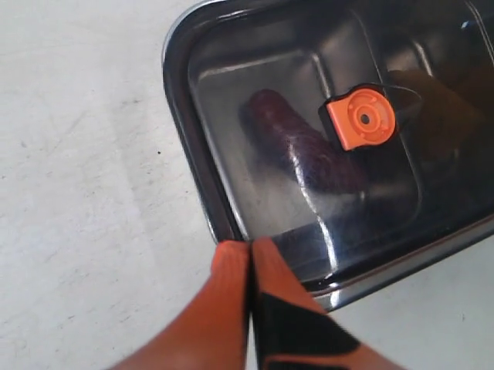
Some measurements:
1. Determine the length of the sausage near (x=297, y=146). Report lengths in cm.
About 9.1 centimetres
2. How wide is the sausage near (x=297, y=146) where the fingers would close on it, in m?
About 0.035 metres
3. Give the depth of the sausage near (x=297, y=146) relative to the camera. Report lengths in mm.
About 240 millimetres
